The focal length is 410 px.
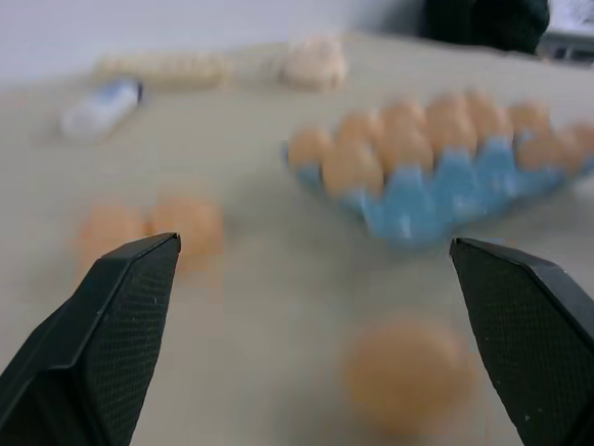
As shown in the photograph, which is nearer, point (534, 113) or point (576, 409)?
point (576, 409)

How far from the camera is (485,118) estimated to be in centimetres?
32.3

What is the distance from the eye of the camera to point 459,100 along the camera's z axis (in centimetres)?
33.8

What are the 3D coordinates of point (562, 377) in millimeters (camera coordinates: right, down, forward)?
(42, 25, 64)

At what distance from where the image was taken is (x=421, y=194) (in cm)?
24.8

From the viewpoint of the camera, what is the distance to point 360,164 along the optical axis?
255 mm

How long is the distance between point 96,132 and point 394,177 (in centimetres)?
30.6

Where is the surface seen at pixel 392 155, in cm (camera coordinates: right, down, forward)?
(6.0, -4.3, 25.8)

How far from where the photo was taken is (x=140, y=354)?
0.245ft

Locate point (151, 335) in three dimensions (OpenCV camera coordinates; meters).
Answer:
(-0.029, 0.023, 0.081)

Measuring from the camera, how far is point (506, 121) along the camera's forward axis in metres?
0.33

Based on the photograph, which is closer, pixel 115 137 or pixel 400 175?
pixel 400 175

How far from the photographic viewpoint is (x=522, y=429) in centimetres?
7.3

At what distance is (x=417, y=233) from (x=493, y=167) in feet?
0.30

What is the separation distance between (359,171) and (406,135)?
53 mm

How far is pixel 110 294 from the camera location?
6.6 cm

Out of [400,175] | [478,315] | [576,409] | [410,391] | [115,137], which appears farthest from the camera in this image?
[115,137]

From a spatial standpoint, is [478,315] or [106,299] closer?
[106,299]

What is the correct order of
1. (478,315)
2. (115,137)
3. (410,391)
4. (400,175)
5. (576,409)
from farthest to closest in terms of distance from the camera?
(115,137)
(400,175)
(410,391)
(478,315)
(576,409)

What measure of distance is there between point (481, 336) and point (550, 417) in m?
0.02

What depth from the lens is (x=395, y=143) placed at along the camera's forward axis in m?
0.27
